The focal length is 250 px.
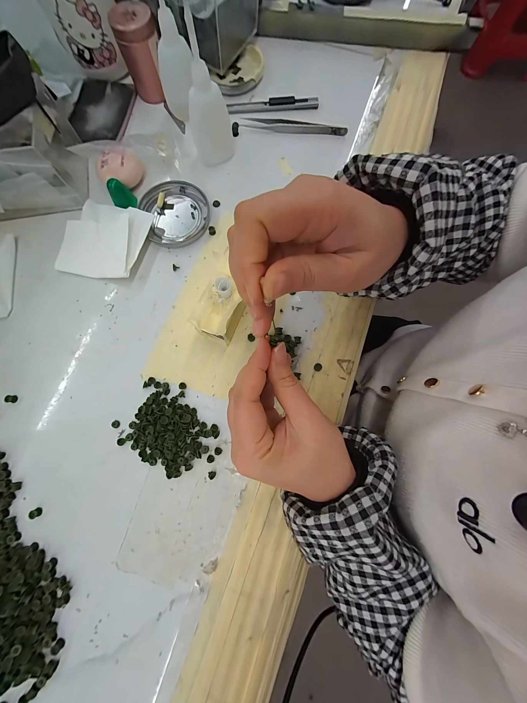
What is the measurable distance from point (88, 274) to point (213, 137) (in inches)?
8.00

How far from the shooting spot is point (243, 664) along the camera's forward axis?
0.634ft

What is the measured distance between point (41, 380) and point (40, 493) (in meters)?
0.104

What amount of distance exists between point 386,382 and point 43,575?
1.254ft

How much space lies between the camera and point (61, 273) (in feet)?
0.875

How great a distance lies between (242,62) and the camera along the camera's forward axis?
32.4 centimetres

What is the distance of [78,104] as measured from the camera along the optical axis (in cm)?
30.8

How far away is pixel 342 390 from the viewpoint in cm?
24.1

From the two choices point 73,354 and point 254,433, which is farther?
point 73,354

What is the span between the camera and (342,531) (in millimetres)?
153

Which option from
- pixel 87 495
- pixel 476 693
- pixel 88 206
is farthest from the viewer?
pixel 88 206

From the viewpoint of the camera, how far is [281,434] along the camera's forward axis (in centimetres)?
16.3

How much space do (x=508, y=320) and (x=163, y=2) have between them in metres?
0.409

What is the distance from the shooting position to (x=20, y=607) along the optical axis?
198mm

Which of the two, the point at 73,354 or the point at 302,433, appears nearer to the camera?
the point at 302,433

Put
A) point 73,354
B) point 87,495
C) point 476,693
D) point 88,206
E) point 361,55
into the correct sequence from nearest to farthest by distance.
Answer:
point 476,693 < point 87,495 < point 73,354 < point 88,206 < point 361,55

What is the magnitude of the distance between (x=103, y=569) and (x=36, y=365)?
0.200 meters

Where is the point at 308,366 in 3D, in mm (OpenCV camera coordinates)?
(45, 15, 245)

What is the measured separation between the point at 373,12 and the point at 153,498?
676 mm

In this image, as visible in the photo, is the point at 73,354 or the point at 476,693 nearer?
the point at 476,693

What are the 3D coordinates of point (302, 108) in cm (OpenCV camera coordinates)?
(4.9, -30.3, 30.6)

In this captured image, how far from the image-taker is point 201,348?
0.816 feet

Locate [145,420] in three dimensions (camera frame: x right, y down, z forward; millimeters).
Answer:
(-110, 64, 229)
